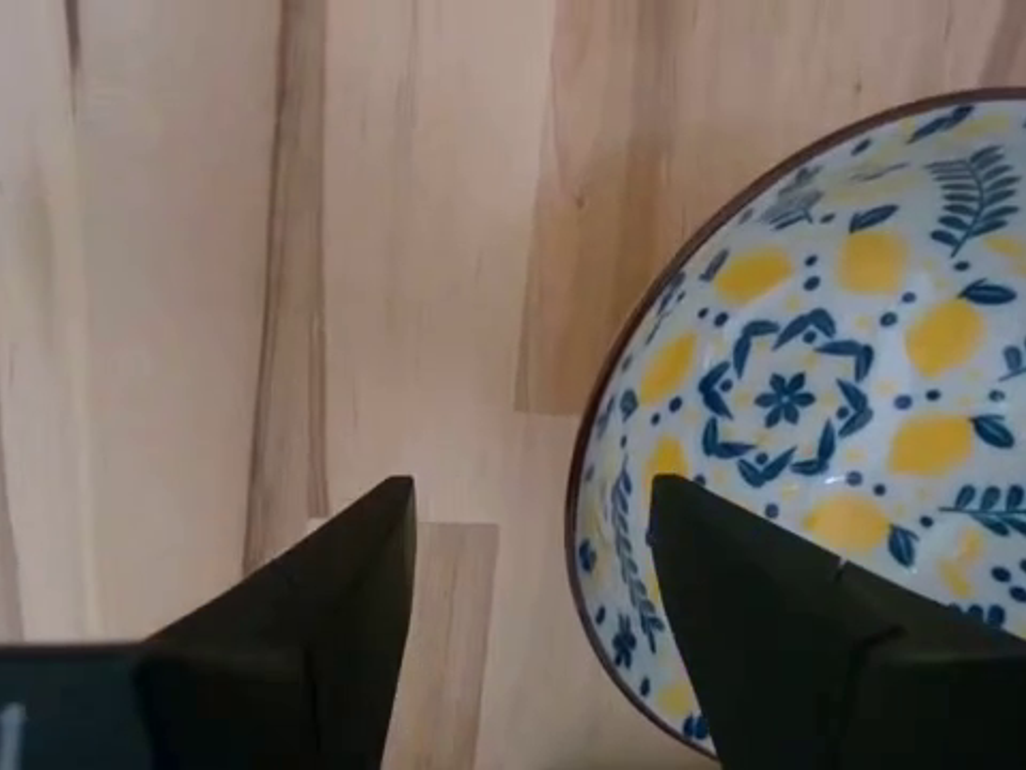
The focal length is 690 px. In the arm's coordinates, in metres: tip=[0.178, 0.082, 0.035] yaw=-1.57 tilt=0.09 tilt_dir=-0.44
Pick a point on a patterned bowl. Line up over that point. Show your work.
Patterned bowl: pixel (900, 456)
Where the gripper would land: (512, 413)
Error right in the picture ≈ 0.076 m
Error up in the picture ≈ -0.002 m
Picture right, in the arm's axes = (cos(yaw), sin(yaw)) = (cos(-1.57), sin(-1.57)) = (0.001, -1.000)
Picture up, in the arm's axes = (-sin(yaw), cos(yaw)) = (1.000, 0.001)
Move = error right * picture right + error up * picture up = 0.076 * (0.001, -1.000) + (-0.002) * (1.000, 0.001) = (-0.002, -0.076) m
Target = tip + move = (0.178, 0.082) + (-0.002, -0.076) = (0.176, 0.006) m
Distance to move = sqrt((-0.002)^2 + (-0.076)^2) = 0.076 m
Lined up before moving (within 0.02 m)? 0.076 >= 0.02, so no
